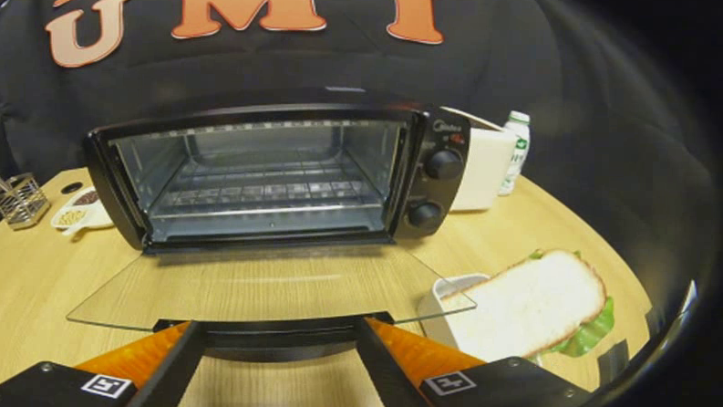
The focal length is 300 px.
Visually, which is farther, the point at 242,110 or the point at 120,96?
the point at 120,96

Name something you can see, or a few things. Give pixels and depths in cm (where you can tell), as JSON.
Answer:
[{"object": "lowered glass door", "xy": [255, 286]}, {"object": "white container", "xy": [441, 308], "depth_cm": 24.0}]

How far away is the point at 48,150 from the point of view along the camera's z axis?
1.766ft

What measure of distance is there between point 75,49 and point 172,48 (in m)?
0.327

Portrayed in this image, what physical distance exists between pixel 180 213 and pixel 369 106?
272 mm

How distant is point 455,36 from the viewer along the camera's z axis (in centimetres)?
66.4

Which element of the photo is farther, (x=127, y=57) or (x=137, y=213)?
(x=127, y=57)

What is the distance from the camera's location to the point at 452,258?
1.218 feet

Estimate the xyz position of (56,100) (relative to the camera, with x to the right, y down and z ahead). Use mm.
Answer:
(-840, -391, 470)

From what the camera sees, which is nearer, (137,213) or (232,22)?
(137,213)

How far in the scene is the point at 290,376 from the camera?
0.203m

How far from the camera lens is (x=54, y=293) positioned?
0.658 feet

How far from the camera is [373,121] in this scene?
25.1 centimetres

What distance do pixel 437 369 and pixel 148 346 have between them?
0.399 ft

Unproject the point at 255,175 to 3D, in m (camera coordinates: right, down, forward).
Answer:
(-0.158, -0.050, 0.431)

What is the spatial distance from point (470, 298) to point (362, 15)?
2.342 feet

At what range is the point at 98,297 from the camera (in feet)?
0.728

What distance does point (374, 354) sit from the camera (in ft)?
0.395
